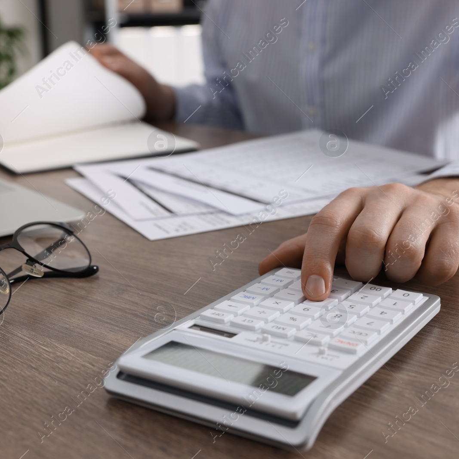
(1) What is the maximum extent of the white calculator (millimetres)? No need to be exact. Leave out the unit.
Solution: 163
(2) camera to the notebook page at column 63, row 97 distance pls
[millimetres] No need to be exact. Leave out the unit.
Solution: 889
(3) Give me the range from the camera to the open notebook. [millimetres] No need to be exact. Leave out the unit.
Solution: 897
